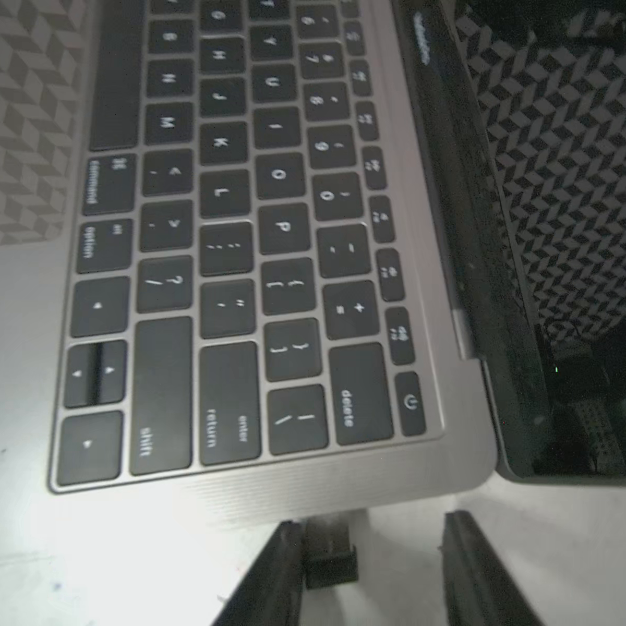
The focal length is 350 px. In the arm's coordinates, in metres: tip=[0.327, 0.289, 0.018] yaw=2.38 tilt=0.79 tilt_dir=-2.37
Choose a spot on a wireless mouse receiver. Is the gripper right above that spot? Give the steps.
Wireless mouse receiver: at (329, 565)
Spot straight below the gripper: (337, 521)
Error right in the image ≈ -0.002 m
Error up in the image ≈ -0.011 m
Image right, in the arm's axes = (cos(yaw), sin(yaw)) = (cos(2.38), sin(2.38)) = (-0.724, 0.690)
Image up, in the arm's axes = (-sin(yaw), cos(yaw)) = (-0.690, -0.724)
Move = error right * image right + error up * image up = -0.002 * (-0.724, 0.690) + (-0.011) * (-0.690, -0.724) = (0.009, 0.007) m
Target = tip + move = (0.327, 0.289) + (0.009, 0.007) = (0.336, 0.296) m
Distance to move = sqrt(0.009^2 + 0.007^2) = 0.011 m
Lined up (within 0.02 m)? 0.011 < 0.02, so yes
